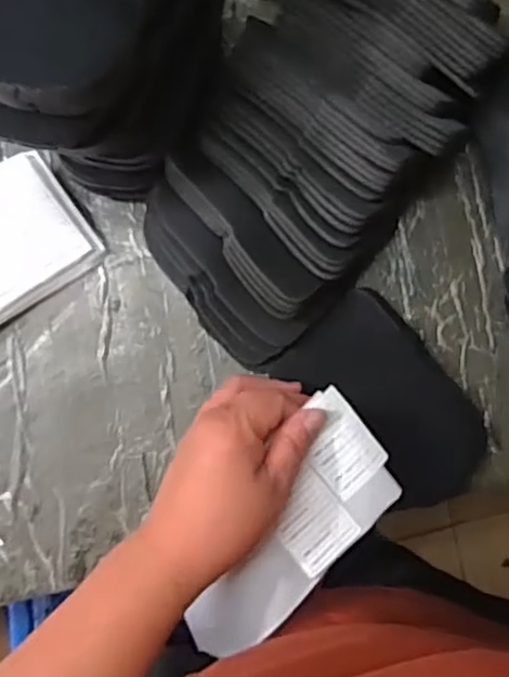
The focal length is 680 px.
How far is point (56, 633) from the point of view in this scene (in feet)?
1.240

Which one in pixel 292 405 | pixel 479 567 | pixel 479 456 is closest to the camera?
pixel 292 405

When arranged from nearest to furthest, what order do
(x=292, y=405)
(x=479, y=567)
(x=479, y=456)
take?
(x=292, y=405), (x=479, y=456), (x=479, y=567)

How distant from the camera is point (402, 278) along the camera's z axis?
512mm

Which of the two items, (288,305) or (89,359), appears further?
(89,359)

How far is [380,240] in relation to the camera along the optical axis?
20.15 inches

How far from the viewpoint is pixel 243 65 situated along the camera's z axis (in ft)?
1.458

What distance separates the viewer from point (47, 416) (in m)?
0.515

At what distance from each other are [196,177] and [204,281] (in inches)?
2.86

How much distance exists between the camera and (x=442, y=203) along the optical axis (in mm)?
512

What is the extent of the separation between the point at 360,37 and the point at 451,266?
0.608 feet

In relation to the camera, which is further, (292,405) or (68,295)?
(68,295)

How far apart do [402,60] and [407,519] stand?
1003 mm

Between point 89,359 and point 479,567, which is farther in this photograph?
point 479,567

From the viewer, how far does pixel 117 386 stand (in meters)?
0.516

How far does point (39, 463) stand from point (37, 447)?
11mm

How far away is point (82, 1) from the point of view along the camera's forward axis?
0.321m

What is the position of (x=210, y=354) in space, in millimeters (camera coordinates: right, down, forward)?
(-30, 9, 516)

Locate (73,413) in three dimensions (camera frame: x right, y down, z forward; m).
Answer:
(-0.126, 0.051, 0.515)

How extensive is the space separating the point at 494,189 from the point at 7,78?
35.0 cm

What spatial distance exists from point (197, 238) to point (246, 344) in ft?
0.271

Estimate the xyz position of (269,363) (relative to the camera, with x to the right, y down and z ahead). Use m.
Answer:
(0.012, 0.016, 0.495)

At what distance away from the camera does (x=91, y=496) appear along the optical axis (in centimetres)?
51.1
